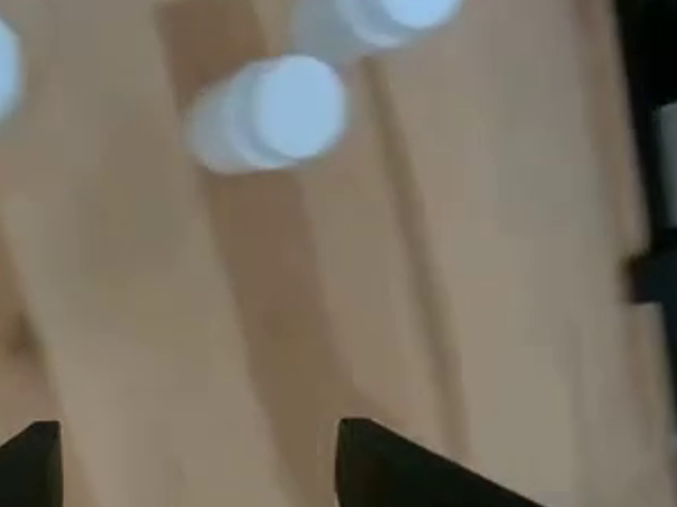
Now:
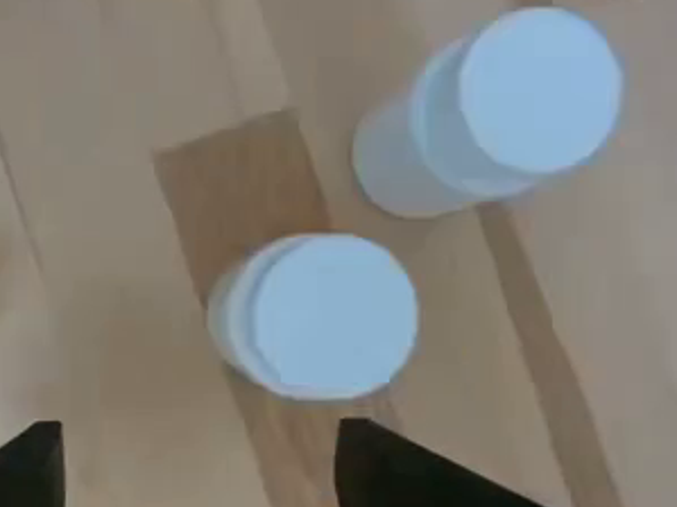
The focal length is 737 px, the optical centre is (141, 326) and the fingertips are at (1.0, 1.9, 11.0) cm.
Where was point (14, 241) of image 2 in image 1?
[44, 50]
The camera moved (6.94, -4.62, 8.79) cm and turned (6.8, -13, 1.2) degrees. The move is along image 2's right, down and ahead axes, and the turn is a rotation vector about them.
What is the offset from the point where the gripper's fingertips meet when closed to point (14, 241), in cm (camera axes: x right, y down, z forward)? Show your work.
Match in image 1: (44, 50)
Lens distortion: small
With the camera's turn undone = (44, 50) rotated by (-6.8, 13, -1.2) degrees = (208, 147)
Shift in x = 208 - 14 = 194 px
Pixels from centre = 208 - 141 = 67 px
Depth = (focal length * move right - pixels from centre * move ahead) / shift = (737 * 6.94 - 67 * 8.79) / 194 = (5114.78 - 588.93) / 194 = 4525.85 / 194 = 23.3 cm
Right of the camera = (x - centre x) * depth / focal length = (14 - 141) * 23.3 / 737 = -4.0 cm
Down from the camera = (y - centre y) * depth / focal length = (241 - 326) * 23.3 / 737 = -2.7 cm
Offset = (right, down, depth) - fingertips = (-4.0, -2.7, 23.3) - (1.0, 1.9, 11.0) = (-5.0, -4.6, 12.3) cm
If I closed now, would that point be between the fingertips? no
